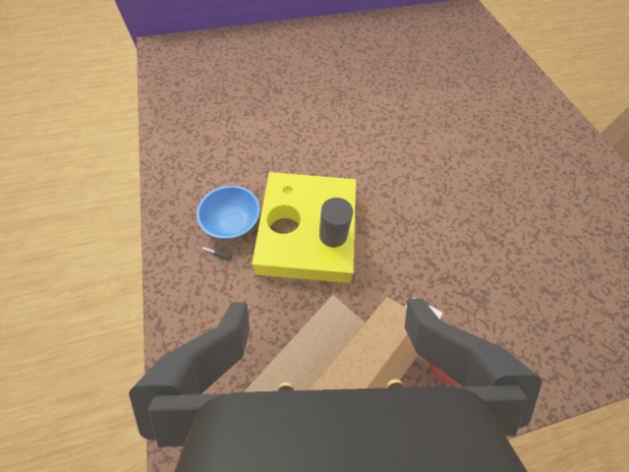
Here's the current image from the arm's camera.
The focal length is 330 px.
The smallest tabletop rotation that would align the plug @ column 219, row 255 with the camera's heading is 74°.
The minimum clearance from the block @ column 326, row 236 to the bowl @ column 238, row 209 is 0.4 cm.
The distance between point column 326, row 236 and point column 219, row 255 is 14.3 cm.
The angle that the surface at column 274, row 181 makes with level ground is 0°.
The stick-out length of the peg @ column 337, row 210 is 5.5 cm.
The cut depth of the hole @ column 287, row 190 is 0.7 cm.
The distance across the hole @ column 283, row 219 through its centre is 4.4 cm.
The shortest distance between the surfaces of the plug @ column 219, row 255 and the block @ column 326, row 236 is 3.4 cm.
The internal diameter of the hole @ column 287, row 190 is 1.4 cm.
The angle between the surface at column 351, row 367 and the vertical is 72°.
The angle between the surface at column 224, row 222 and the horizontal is 0°.
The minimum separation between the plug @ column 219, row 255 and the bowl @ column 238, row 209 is 1.4 cm.
